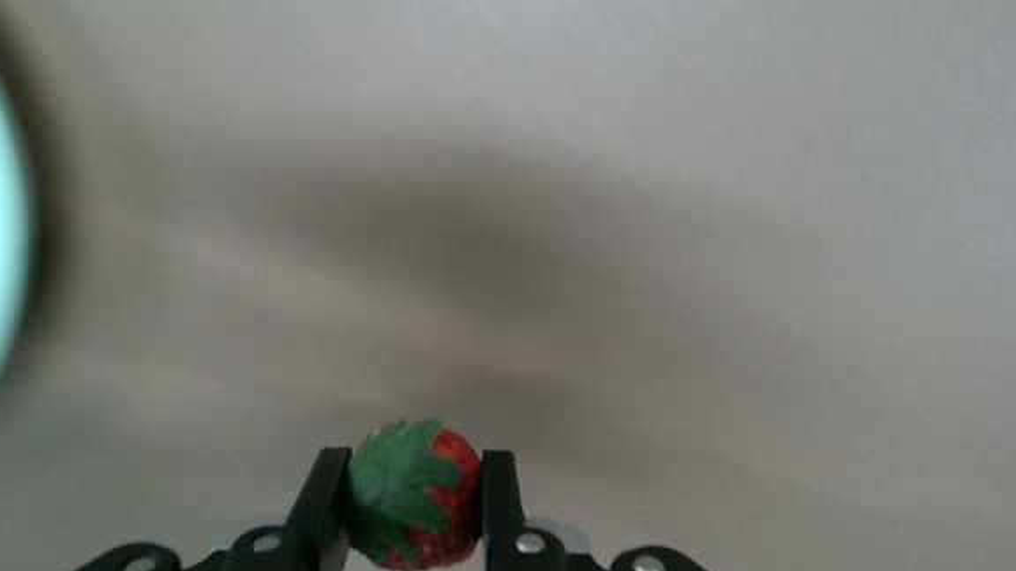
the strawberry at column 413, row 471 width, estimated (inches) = 1.0
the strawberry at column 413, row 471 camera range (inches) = 5.3
